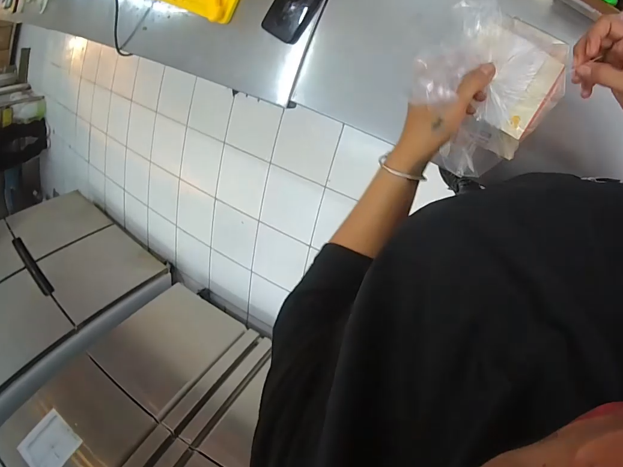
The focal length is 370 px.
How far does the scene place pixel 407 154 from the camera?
356 millimetres

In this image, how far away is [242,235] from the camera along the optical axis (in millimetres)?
2004

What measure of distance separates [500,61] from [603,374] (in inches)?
13.00

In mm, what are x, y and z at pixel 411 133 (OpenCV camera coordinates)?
(98, -103, 356)

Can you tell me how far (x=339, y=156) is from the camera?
5.123ft

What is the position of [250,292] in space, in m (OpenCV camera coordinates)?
(-0.360, 0.325, 2.071)

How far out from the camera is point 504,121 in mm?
360

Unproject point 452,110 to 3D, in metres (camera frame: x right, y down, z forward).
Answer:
(0.133, -0.122, 0.328)

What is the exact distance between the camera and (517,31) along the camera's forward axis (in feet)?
1.08

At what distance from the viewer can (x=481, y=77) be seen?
0.32m

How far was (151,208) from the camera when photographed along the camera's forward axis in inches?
94.07

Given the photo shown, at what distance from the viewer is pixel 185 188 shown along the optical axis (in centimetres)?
212.7

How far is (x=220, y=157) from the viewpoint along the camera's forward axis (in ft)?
6.26

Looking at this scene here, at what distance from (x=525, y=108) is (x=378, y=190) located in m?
0.19
